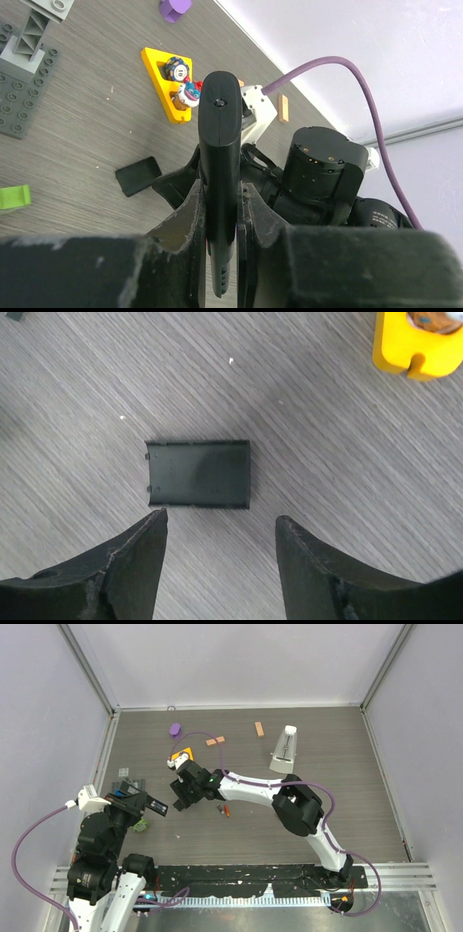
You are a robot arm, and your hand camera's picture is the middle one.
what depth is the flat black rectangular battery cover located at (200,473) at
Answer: I'd estimate 18.0 centimetres.
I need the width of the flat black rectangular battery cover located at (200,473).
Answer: Probably around 3.8 centimetres.
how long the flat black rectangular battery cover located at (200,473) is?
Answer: I'd say 6.1 centimetres.
